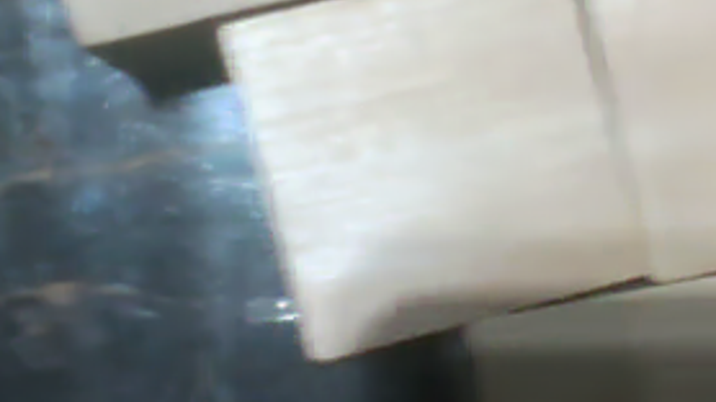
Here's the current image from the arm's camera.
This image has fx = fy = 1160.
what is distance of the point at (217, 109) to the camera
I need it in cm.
25.2 centimetres.

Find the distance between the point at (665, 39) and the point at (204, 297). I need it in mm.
112 millimetres.

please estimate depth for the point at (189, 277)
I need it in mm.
252 millimetres.

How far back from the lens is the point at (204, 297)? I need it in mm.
252 millimetres.

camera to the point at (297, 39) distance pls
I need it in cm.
19.4 centimetres.

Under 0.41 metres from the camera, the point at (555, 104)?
Yep.

